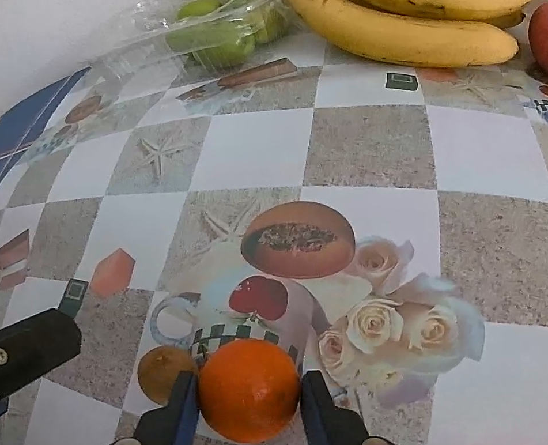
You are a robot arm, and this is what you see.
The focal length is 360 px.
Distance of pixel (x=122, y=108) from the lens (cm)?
29.0 centimetres
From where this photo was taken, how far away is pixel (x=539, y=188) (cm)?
14.3 centimetres
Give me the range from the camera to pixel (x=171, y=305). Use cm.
16.2 centimetres
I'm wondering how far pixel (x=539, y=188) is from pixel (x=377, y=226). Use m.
0.093 metres
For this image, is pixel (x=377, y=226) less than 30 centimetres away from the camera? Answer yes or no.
Yes
